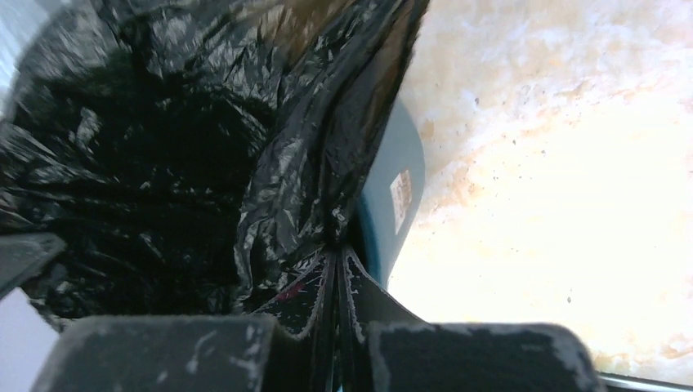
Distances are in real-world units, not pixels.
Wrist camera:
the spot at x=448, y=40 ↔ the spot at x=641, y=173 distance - 22.3 cm
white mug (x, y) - not found
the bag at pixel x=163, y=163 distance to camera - 26.1 cm
